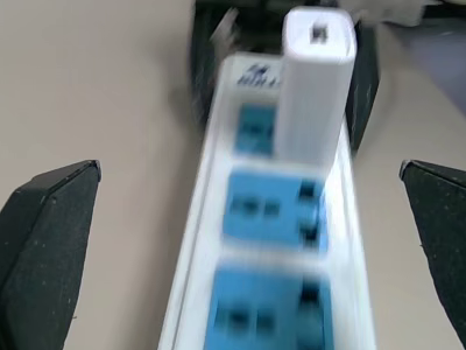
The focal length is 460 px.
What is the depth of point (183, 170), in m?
0.225
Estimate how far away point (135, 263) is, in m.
0.184
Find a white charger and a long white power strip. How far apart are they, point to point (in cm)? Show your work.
White charger: pixel (319, 47), depth ≈ 14.4 cm
Long white power strip: pixel (242, 349), depth ≈ 12.0 cm
Difference in the image plane ≈ 8.8 cm
Depth difference = 14.4 - 12.0 = 2.4 cm
Total distance = √(difference in the image plane² + depth difference²) = √(8.8² + 2.4²) = 9.1 cm
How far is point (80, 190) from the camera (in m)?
0.093
